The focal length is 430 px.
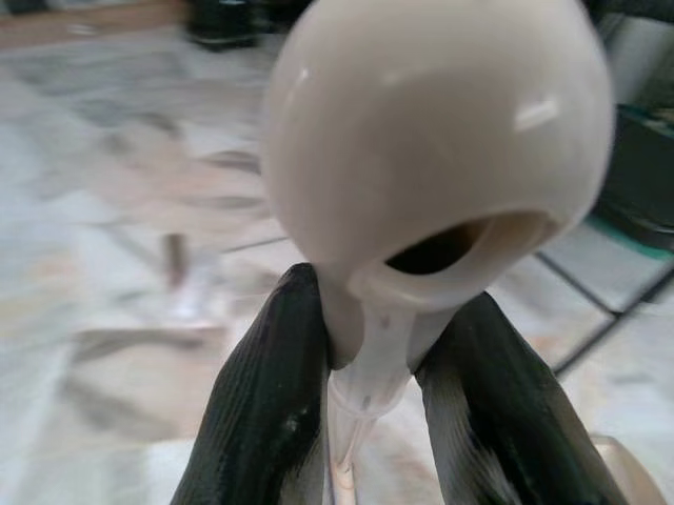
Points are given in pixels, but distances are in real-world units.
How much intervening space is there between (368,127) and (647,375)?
3.817 feet

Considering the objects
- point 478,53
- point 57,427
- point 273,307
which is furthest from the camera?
point 57,427

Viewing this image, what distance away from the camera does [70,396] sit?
82.4 cm

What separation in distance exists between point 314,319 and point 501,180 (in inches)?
1.36

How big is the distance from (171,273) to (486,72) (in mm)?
1063

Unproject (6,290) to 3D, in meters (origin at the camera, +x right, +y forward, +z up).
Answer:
(-0.750, 0.949, -0.089)

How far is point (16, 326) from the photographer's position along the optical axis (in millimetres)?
897

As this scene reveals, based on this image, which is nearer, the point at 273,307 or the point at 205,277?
the point at 273,307

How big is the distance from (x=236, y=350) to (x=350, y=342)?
0.061ft

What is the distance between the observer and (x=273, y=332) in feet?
0.214

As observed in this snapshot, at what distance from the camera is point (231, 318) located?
37.47 inches

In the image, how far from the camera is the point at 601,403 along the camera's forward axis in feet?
2.936

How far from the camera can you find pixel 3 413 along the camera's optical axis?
80.3cm

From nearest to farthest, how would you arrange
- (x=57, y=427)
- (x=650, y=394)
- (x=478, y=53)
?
(x=478, y=53)
(x=57, y=427)
(x=650, y=394)

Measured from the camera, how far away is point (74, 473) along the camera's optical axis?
0.758 m

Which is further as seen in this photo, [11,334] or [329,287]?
[11,334]

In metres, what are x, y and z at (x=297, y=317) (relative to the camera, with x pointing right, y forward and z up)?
(-0.007, 0.067, -0.010)

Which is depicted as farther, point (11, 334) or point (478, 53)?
point (11, 334)

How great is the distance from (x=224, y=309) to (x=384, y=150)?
955 millimetres

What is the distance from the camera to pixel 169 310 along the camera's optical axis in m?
0.950

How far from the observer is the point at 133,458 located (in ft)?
2.542

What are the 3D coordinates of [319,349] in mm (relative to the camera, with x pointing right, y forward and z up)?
(-3, 64, -15)
